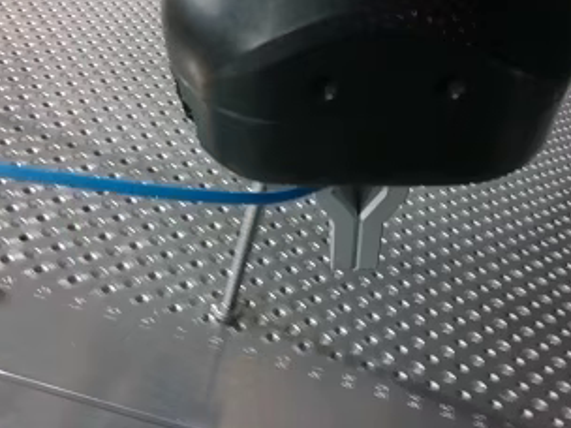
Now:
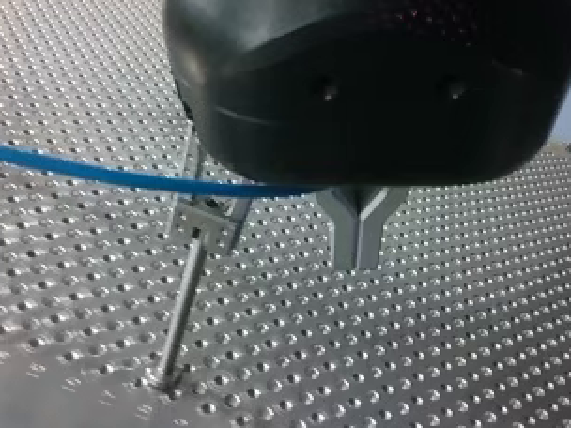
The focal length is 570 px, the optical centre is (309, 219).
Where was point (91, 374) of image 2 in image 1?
[162, 313]
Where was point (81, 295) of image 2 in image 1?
[140, 244]
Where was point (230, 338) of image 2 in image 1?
[281, 275]
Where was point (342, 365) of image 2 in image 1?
[386, 293]
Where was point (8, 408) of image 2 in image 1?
[94, 346]
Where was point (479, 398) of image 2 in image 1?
[516, 316]
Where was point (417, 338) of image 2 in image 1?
[453, 265]
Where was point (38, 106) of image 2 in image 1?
[65, 68]
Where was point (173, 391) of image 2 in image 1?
[238, 323]
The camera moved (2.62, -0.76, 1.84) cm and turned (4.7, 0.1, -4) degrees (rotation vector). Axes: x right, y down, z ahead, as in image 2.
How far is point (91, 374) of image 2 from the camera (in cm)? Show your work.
Match in image 1: (162, 313)
Lens distortion: small
Without the rotation = (162, 313) rotated by (-4.7, -0.1, 4) degrees = (151, 351)
Disparity in x = 151 - 91 = 60 px
Pixels from centre = 151 - 309 = -158 px
Depth = (focal length × move right - pixels from centre × move ahead) / disparity = (570 × 2.62 - (-158) × 1.84) / 60 = (1493.4 - (-290.72)) / 60 = 1784.12 / 60 = 29.7 cm
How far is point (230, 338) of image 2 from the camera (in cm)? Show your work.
Match in image 1: (281, 275)
Lens distortion: small
Without the rotation = (281, 275) rotated by (-4.7, -0.1, 4) degrees = (274, 321)
Disparity in x = 274 - 230 = 44 px
Pixels from centre = 274 - 309 = -35 px
Depth = (focal length × move right - pixels from centre × move ahead) / disparity = (570 × 2.62 - (-35) × 1.84) / 44 = (1493.4 - (-64.4)) / 44 = 1557.8 / 44 = 35.4 cm
